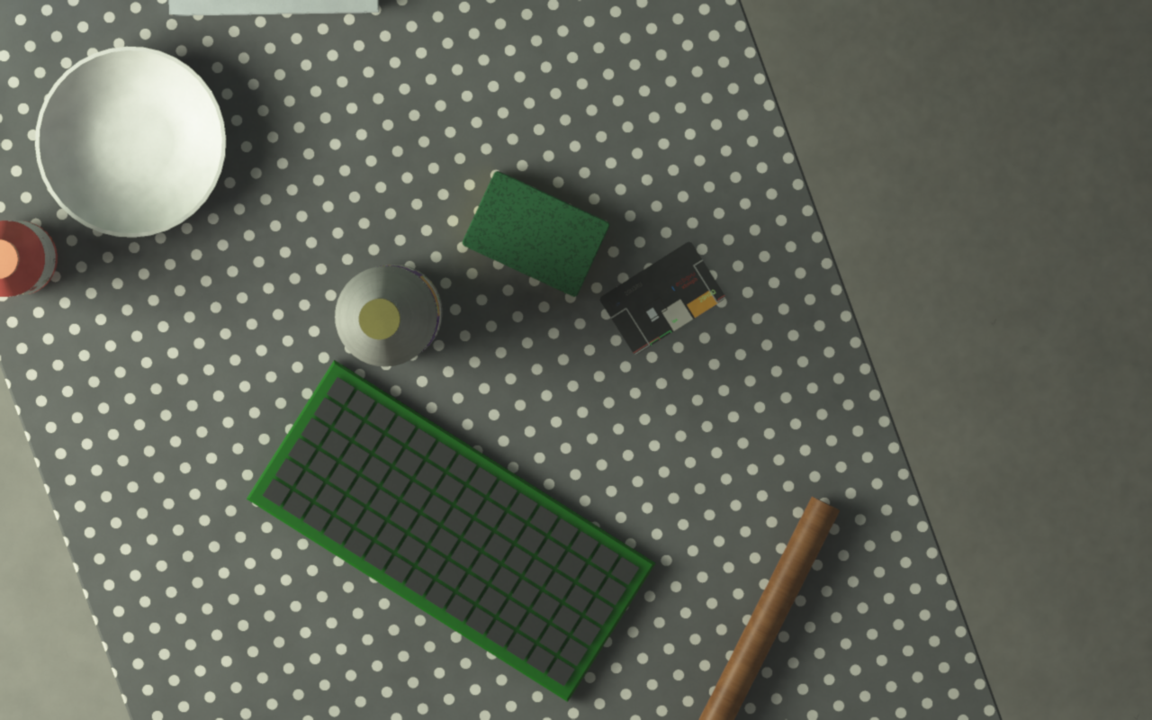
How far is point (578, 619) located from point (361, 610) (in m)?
0.173

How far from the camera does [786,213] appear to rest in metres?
3.872

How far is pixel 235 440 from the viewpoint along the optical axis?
3877 mm

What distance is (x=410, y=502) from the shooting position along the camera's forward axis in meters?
3.861

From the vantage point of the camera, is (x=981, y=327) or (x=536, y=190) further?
(x=981, y=327)

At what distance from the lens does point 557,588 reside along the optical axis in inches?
152.07

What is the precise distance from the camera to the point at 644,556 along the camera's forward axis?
387.0 centimetres

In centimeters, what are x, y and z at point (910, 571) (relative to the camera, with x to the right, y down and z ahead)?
(26.5, 16.8, 387.9)

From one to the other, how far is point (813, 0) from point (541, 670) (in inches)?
36.28

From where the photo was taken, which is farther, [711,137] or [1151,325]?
[1151,325]

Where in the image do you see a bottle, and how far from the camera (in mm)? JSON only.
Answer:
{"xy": [388, 315], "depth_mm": 3573}

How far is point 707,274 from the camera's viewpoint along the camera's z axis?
387.2 cm

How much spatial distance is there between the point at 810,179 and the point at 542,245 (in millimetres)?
741

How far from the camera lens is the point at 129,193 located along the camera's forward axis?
386.7 centimetres

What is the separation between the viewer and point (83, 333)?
12.712 feet

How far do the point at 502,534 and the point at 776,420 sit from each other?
0.770ft

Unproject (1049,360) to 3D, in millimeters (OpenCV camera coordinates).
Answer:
(441, 0, 4546)

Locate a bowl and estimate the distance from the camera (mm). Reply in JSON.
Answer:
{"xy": [130, 141], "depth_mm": 3866}
